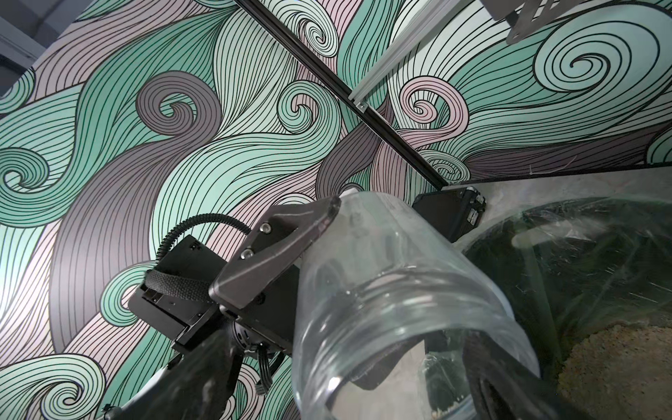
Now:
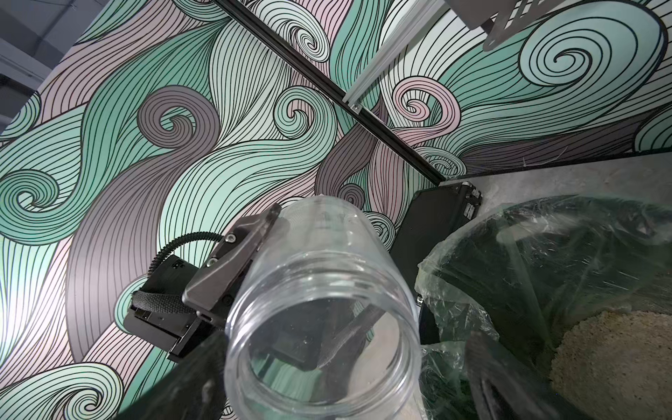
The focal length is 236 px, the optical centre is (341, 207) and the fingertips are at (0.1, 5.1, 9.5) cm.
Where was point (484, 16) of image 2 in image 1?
[510, 8]
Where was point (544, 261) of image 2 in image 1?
[562, 268]
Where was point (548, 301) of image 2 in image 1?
[561, 311]
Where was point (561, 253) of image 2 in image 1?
[583, 260]
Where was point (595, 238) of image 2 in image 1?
[626, 245]
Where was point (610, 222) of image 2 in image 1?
[649, 227]
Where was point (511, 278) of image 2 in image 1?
[524, 285]
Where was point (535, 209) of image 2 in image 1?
[559, 212]
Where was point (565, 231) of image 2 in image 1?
[591, 236]
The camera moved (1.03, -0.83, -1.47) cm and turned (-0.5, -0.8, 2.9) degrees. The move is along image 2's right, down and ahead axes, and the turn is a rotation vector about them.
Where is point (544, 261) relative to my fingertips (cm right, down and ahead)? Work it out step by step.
Match in image 1: (562, 268)
Lens distortion: small
Without the rotation = (562, 268) rotated by (0.5, 0.8, -2.9) degrees = (571, 255)
Disparity in x = 571 - 544 = 27 px
Pixels from centre = 571 - 341 = 230 px
Depth = (focal length · move right - pixels from centre · move ahead) / disparity = (236 · 1.03 - 230 · (-1.47)) / 27 = (243.08 - (-338.1)) / 27 = 581.18 / 27 = 21.5 cm
Right of the camera ≈ 18.4 cm
Down from the camera ≈ 4.6 cm
From the fingertips = (right, down, depth) - fingertips = (18.4, 4.6, 21.5) - (0.1, 5.1, 9.5) = (18.3, -0.5, 12.0) cm
If I closed now, would that point be between the fingertips? no
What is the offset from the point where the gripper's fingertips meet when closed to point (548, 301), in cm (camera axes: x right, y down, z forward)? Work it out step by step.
Match in image 1: (561, 311)
Lens distortion: small
Without the rotation = (561, 311) rotated by (0.5, 0.8, -2.9) degrees = (571, 298)
Disparity in x = 571 - 548 = 23 px
Pixels from centre = 571 - 341 = 230 px
Depth = (focal length · move right - pixels from centre · move ahead) / disparity = (236 · 1.03 - 230 · (-1.47)) / 23 = (243.08 - (-338.1)) / 23 = 581.18 / 23 = 25.3 cm
Right of the camera ≈ 22.2 cm
Down from the camera ≈ 9.5 cm
From the fingertips = (right, down, depth) - fingertips = (22.2, 9.5, 25.3) - (0.1, 5.1, 9.5) = (22.1, 4.4, 15.8) cm
If I closed now, would that point be between the fingertips? no
